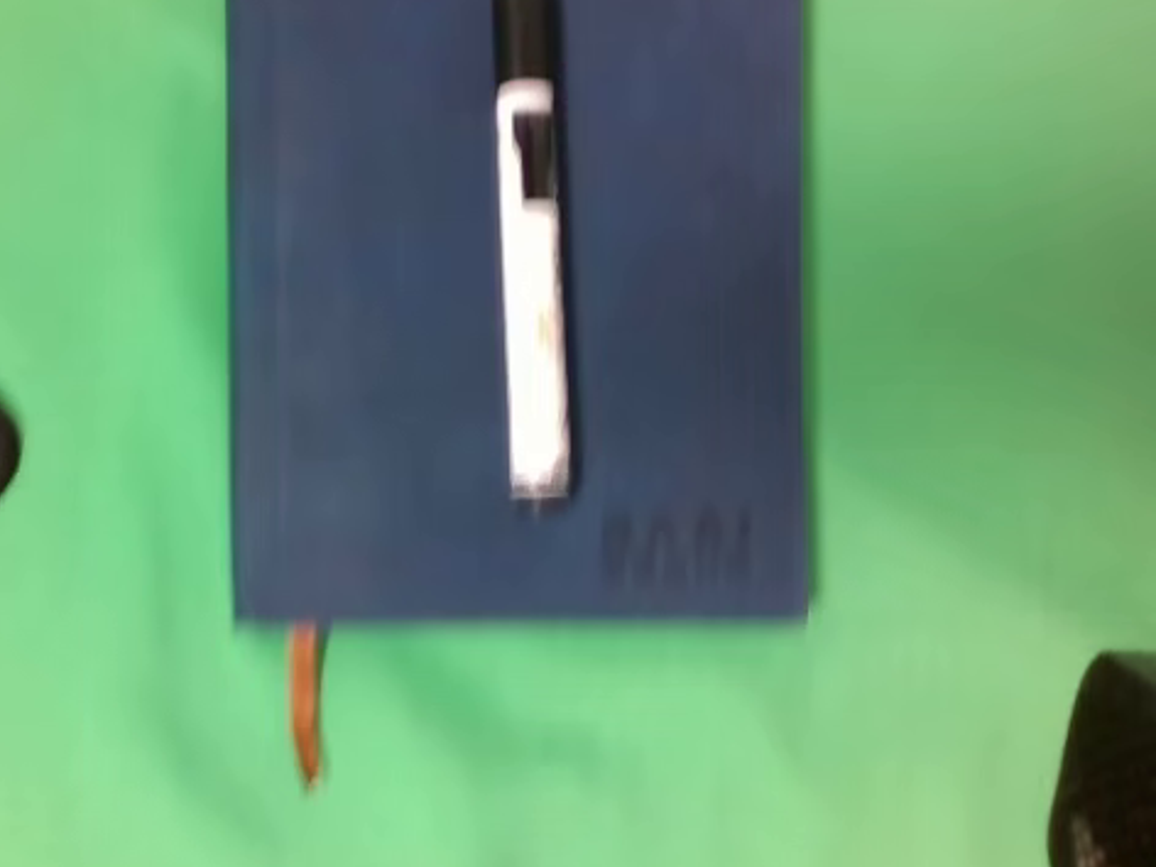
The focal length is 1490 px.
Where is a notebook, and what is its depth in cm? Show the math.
Position in the image: (373, 255)
Edge pixels: (232, 332), (802, 327)
Size in the image = √((802 - 232)² + (332 - 327)²) = 570 px
Physical size ≈ 15.8 cm
Depth = focal length · physical size / size in the image = 1490 · 15.8 / 570 = 41.3 cm
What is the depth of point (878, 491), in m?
0.425
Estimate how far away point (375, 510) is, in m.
0.406
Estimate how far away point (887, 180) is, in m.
0.428
